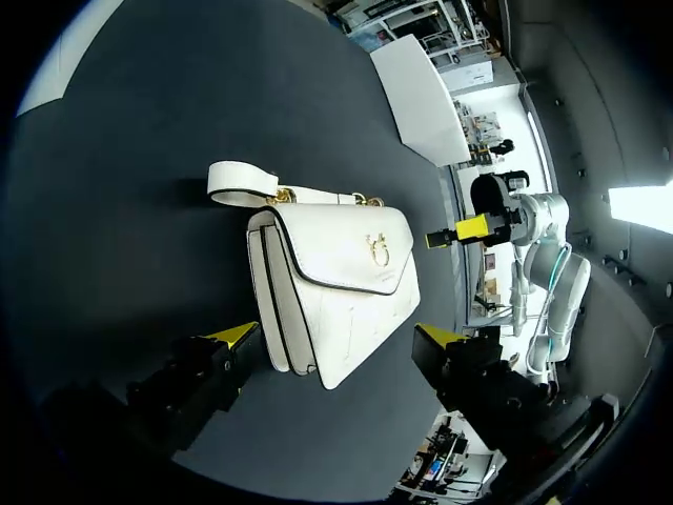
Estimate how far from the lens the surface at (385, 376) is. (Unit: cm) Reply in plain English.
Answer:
From the viewpoint of this photo, the surface at (385, 376) is 31.6 centimetres away.
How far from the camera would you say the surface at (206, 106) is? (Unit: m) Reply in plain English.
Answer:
Along the camera's viewing axis, the surface at (206, 106) is 0.141 metres out.
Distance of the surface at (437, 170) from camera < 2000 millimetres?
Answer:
Yes
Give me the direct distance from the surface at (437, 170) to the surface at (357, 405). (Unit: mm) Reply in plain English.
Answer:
Between the surface at (437, 170) and the surface at (357, 405), the distance is 808 millimetres.
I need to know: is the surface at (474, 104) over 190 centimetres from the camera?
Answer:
Yes
